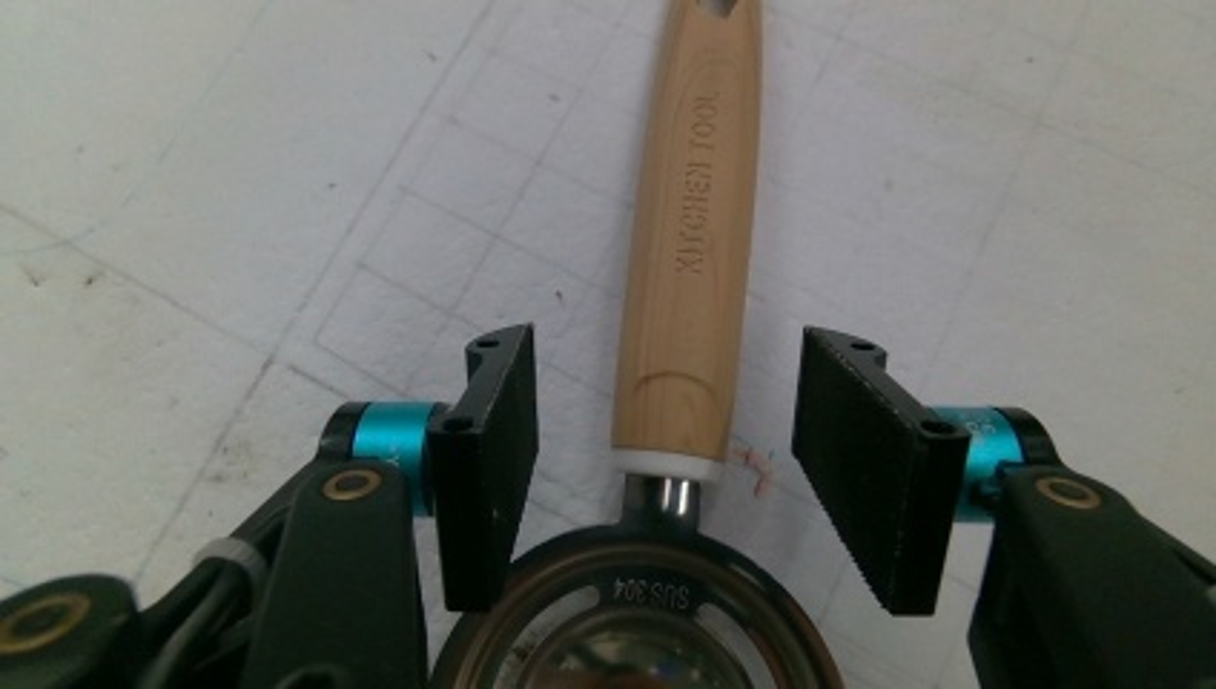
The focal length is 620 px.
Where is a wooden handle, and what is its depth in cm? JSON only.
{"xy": [686, 294], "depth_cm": 11.0}
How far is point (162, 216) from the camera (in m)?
0.138
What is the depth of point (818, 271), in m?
0.129
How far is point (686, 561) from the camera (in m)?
0.100
